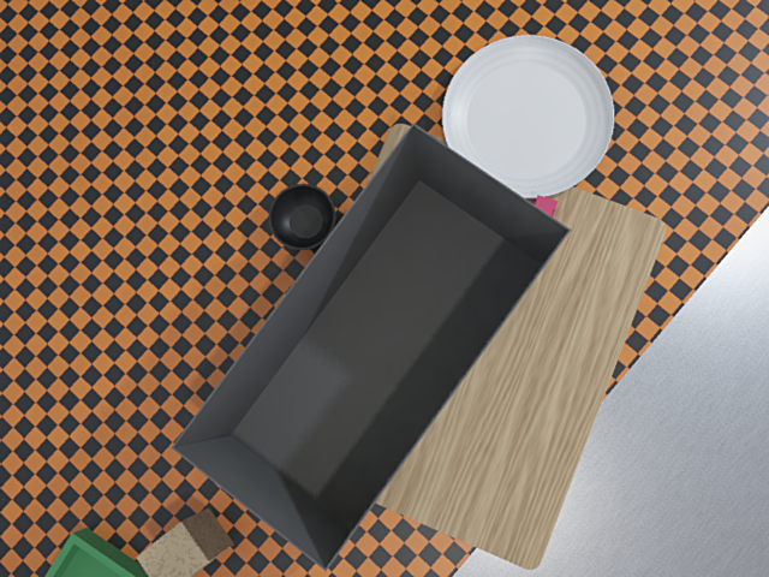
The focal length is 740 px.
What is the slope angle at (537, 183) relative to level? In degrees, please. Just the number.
22
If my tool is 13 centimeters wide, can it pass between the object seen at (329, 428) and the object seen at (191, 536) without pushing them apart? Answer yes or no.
no
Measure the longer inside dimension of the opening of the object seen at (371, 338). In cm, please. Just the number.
39
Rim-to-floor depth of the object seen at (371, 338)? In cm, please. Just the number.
19
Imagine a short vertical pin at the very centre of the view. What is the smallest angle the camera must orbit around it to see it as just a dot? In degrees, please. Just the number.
9
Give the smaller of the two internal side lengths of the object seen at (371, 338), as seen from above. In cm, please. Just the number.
18
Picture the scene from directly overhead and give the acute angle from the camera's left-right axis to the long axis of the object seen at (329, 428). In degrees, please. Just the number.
54
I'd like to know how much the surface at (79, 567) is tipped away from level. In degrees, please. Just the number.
0
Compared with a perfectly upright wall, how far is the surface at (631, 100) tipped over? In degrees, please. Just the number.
90
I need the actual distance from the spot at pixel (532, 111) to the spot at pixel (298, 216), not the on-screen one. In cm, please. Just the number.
32
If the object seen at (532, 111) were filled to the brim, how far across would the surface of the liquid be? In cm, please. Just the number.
21
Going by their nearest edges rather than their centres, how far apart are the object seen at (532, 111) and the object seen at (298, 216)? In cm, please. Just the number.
16
